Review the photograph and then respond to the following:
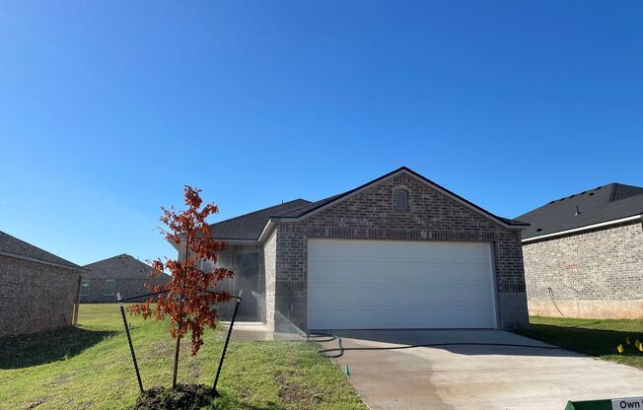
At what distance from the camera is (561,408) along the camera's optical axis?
6.36m

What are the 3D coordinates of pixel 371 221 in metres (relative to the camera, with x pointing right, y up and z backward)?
(1.53, -0.50, -13.73)

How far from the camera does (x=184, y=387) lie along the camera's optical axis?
6754mm

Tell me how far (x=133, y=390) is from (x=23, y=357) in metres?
9.07

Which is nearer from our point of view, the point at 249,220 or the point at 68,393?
the point at 68,393

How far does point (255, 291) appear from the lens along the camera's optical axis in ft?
63.3

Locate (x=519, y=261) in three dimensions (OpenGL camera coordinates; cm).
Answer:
(628, -180, -1420)

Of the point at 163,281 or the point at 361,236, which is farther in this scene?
the point at 163,281

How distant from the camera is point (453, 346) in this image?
431 inches

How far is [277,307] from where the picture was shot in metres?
12.7

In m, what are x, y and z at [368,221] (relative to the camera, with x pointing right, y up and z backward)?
(1.44, -0.50, -13.72)

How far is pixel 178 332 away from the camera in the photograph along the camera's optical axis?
6.77 m

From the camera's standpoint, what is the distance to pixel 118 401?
6961 millimetres

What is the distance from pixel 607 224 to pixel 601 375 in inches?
499

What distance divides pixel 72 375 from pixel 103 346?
13.5ft

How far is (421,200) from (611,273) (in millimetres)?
10227

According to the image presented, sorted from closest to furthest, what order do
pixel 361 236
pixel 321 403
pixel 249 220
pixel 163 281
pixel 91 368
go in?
pixel 321 403 < pixel 91 368 < pixel 361 236 < pixel 249 220 < pixel 163 281

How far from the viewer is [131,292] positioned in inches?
1911

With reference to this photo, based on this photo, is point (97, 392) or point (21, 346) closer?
point (97, 392)

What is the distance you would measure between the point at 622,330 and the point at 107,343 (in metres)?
16.7

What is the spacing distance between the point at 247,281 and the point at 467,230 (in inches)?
380

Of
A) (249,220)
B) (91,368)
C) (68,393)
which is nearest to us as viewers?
(68,393)

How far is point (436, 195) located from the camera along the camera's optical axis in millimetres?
14250
